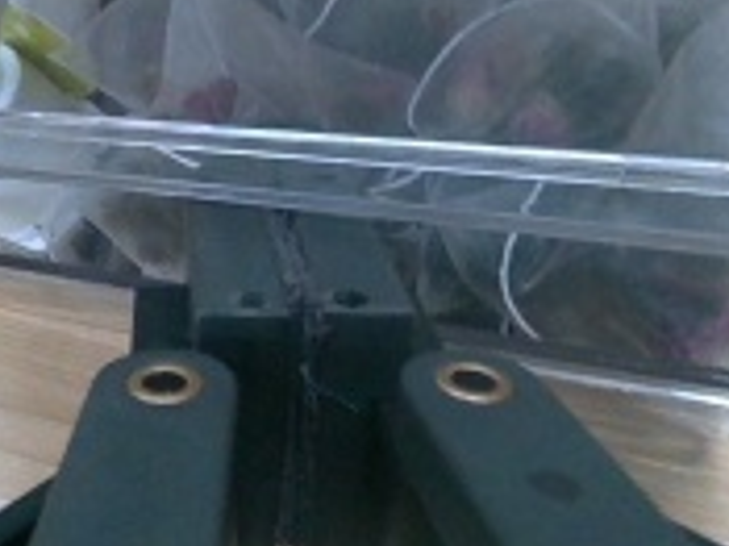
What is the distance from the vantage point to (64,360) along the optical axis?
0.723 ft

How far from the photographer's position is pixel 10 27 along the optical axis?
16.9 cm

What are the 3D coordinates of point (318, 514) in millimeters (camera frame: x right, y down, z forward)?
(-5, 22, 86)

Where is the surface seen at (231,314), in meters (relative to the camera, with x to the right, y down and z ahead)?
(-0.012, 0.004, 0.080)

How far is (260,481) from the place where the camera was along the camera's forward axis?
8.4cm

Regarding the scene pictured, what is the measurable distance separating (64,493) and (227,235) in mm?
42

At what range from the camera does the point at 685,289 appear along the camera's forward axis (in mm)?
107

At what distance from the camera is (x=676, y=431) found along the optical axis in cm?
19.2

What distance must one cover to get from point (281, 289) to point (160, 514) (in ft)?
0.101

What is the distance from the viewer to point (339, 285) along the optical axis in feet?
0.283

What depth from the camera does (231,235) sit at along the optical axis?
0.315ft

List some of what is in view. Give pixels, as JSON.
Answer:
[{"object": "clear plastic drawer", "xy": [639, 193]}]

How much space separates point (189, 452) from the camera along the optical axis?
0.065 m

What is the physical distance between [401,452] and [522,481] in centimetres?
1.3
